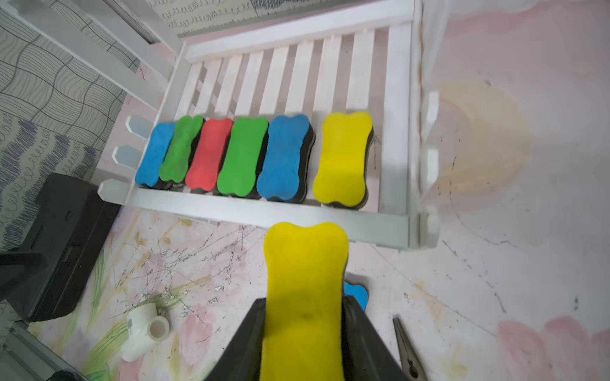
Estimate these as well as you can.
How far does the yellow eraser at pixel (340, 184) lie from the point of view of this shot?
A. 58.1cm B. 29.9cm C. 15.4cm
C.
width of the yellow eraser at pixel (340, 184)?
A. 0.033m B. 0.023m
A.
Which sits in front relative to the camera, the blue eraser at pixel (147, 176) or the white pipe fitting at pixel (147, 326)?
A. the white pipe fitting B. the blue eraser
B.
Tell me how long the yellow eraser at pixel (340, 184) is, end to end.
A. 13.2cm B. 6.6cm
B.
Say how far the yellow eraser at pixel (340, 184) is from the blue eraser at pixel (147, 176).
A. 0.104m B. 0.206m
B.
